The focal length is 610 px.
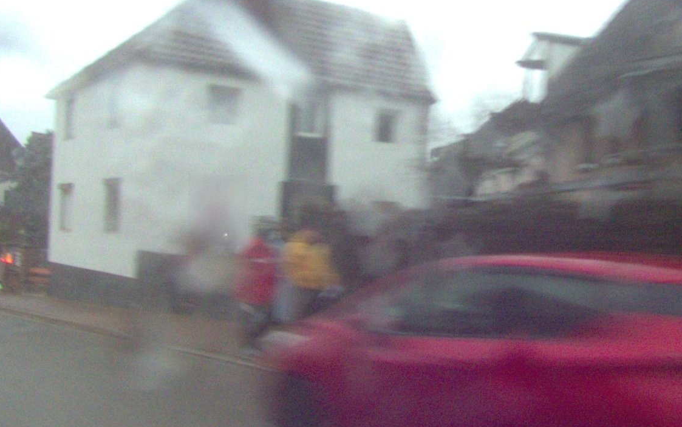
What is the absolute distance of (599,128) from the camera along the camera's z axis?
1259 centimetres

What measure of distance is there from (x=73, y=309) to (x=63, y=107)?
19.4ft

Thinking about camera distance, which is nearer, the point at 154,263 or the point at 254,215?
the point at 154,263

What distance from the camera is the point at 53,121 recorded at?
19265 mm

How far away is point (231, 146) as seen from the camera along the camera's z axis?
1511cm

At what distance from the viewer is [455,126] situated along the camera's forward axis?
9300mm

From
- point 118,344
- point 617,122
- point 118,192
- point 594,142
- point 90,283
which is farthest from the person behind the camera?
point 90,283

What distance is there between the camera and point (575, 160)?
13518mm

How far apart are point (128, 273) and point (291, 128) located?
506cm

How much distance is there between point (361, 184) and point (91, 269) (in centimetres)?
726

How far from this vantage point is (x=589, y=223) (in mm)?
6128

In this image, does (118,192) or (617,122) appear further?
(118,192)

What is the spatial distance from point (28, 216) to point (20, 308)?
51.0ft

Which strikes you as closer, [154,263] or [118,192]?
[154,263]

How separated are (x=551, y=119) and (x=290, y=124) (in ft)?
23.3

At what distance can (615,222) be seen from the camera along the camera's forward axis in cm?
589

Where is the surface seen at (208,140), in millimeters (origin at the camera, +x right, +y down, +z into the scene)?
(-3080, -1660, 14933)

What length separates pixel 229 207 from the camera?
51.3 feet

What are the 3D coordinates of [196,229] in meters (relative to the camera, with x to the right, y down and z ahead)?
(-3.34, 0.37, 14.83)

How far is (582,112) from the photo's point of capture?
9.48 m

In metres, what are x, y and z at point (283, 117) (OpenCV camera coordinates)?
(-1.39, -2.31, 15.55)

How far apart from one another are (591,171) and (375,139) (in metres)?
5.88

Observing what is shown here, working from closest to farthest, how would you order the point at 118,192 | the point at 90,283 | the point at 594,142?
the point at 594,142 < the point at 118,192 < the point at 90,283
